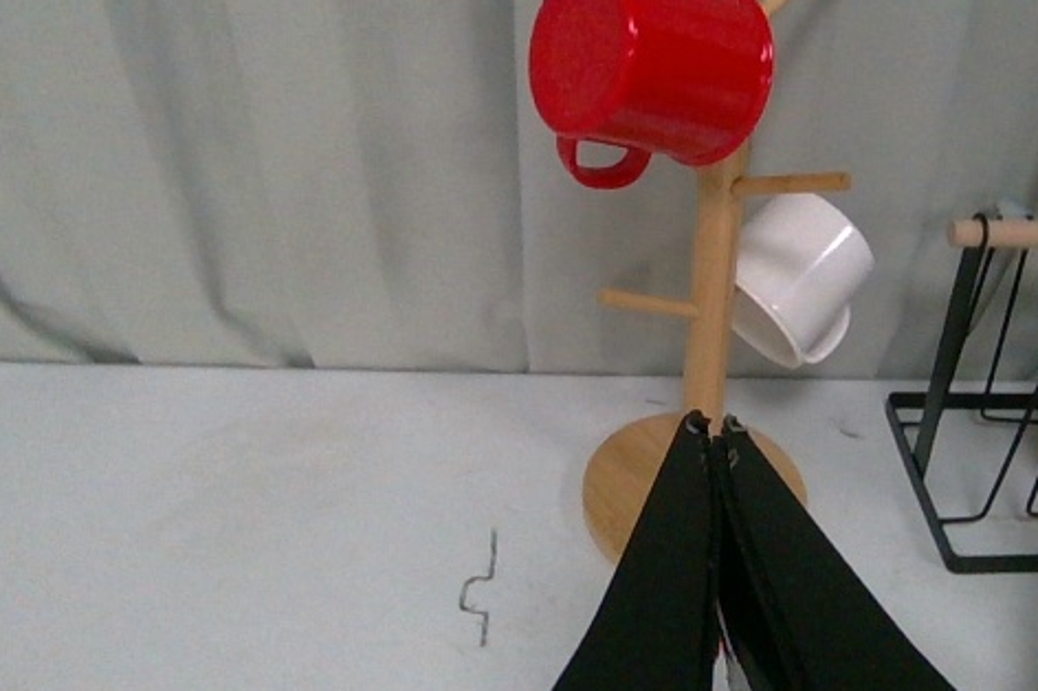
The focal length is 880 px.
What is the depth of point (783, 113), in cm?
45.2
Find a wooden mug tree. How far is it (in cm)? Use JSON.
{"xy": [621, 472], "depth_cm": 50.4}
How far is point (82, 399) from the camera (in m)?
0.569
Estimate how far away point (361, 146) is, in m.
0.468
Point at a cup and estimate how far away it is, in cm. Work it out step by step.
Position in the image: (649, 64)
Opposite edges: (531, 60), (763, 104)
Size in the image = sqrt((763 - 531)**2 + (104 - 60)**2) = 236 px
True size ~ 9.0 cm
Depth = focal length * true size / size in the image = 880 * 9.0 / 236 = 33.6 cm
